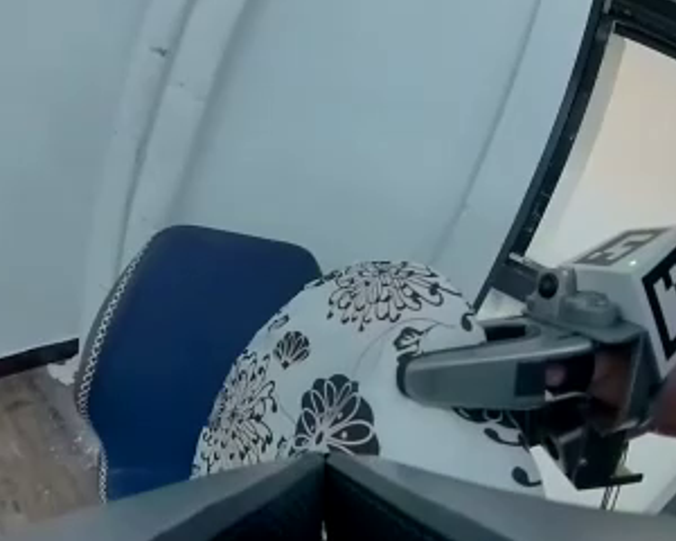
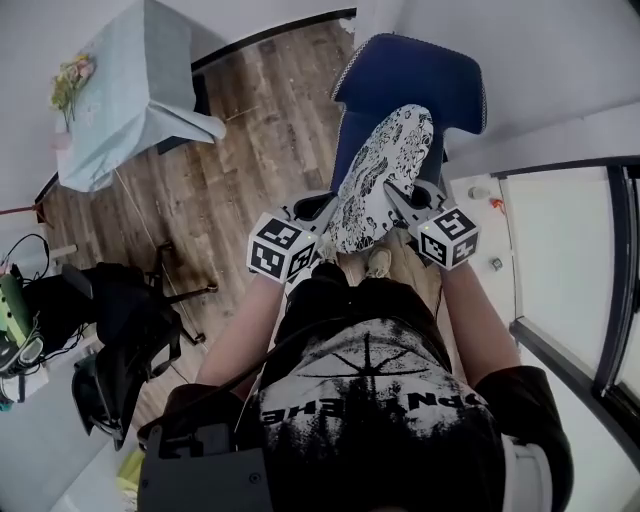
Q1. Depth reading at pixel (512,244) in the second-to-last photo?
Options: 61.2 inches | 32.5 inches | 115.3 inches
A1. 32.5 inches

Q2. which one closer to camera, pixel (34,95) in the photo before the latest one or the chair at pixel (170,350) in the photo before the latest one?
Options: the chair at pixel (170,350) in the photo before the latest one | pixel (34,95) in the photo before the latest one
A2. the chair at pixel (170,350) in the photo before the latest one

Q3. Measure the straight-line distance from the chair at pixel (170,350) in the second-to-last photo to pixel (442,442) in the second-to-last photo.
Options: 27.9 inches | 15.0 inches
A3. 15.0 inches

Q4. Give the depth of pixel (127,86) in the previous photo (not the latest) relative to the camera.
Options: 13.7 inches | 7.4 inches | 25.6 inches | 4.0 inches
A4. 25.6 inches

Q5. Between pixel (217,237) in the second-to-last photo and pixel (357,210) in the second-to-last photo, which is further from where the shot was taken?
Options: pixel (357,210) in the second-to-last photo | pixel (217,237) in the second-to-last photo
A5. pixel (357,210) in the second-to-last photo

